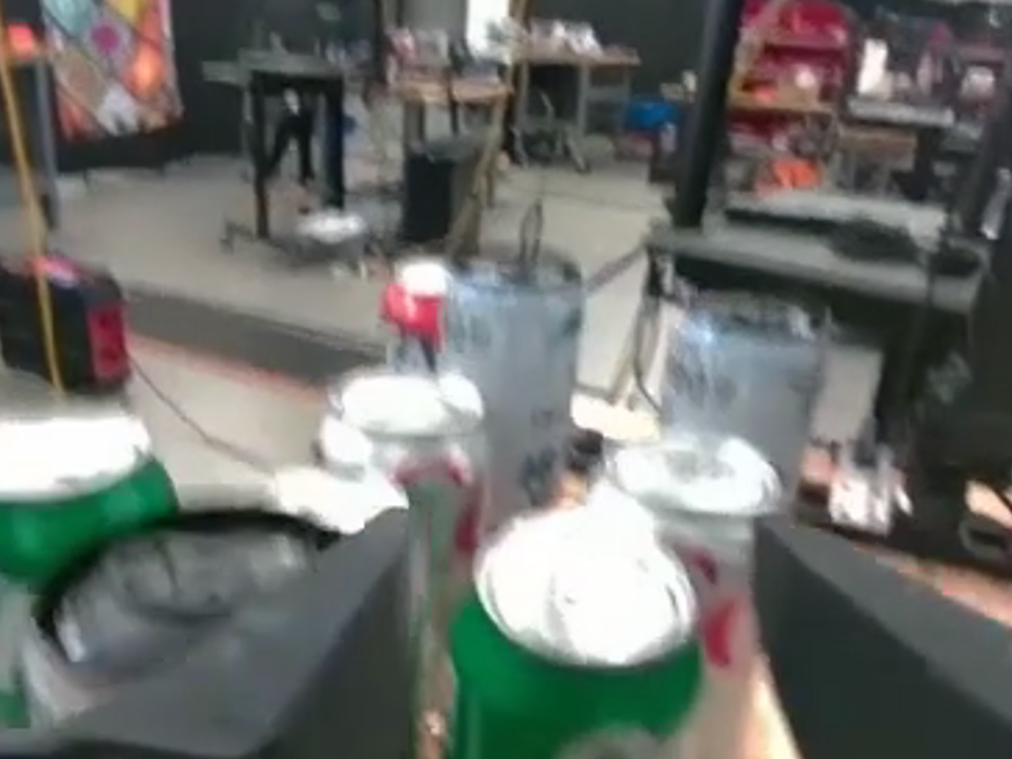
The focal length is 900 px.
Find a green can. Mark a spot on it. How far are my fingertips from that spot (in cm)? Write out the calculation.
Where the fingertips would meet: at (588, 549), depth ≈ 11.0 cm
Green can: at (565, 690), depth ≈ 19.6 cm
Ahead = object depth − fingertip depth = 19.6 − 11.0 = 8.6 cm
Right of the fingertips ≈ 0.3 cm
Down from the fingertips ≈ 4.6 cm
Total distance = √(ahead² + right² + down²) = √(8.6² + 0.3² + 4.6²) = 9.8 cm
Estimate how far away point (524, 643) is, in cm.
19.9
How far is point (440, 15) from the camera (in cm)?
539.9
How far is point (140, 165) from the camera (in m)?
5.505
